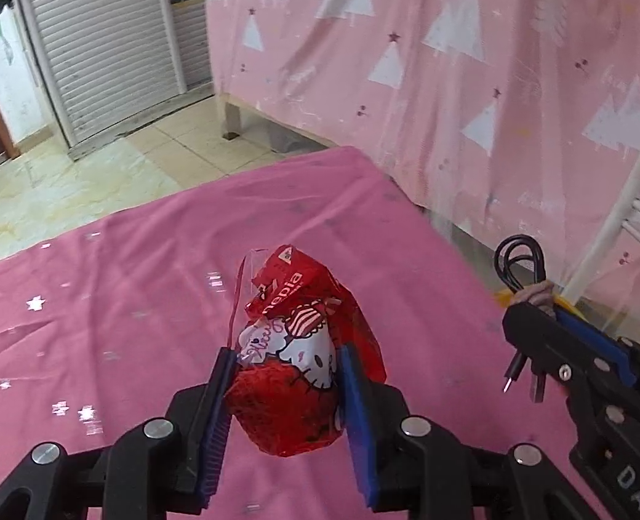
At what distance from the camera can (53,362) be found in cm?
19.4

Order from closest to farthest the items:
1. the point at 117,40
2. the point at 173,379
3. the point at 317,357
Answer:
the point at 317,357
the point at 173,379
the point at 117,40

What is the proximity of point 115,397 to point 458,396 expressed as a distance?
0.195 meters

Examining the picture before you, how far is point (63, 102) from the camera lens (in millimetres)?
1493

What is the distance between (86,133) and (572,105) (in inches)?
85.45

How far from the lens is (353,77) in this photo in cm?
111.7

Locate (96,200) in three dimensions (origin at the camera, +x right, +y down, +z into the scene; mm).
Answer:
(-1011, -274, 1488)

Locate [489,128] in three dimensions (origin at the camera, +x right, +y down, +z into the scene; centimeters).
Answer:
(45.3, -34.2, 88.5)

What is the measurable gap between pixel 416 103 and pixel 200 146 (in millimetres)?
1145

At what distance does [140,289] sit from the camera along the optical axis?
0.237 meters

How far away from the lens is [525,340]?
0.428ft

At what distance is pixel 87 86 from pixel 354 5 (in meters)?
1.447

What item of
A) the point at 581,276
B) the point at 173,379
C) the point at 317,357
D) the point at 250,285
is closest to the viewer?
the point at 317,357

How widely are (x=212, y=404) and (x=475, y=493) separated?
0.219 feet

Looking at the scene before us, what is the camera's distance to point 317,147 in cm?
162.2

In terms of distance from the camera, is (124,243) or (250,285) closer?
(250,285)

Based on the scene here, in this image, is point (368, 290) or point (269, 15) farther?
point (269, 15)

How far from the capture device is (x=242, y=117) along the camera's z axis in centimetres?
177.1

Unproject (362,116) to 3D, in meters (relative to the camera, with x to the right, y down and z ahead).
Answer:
(0.144, -0.461, 1.155)

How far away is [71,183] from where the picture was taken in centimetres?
158.8

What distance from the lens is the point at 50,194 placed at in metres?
1.541

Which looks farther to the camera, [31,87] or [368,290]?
[31,87]
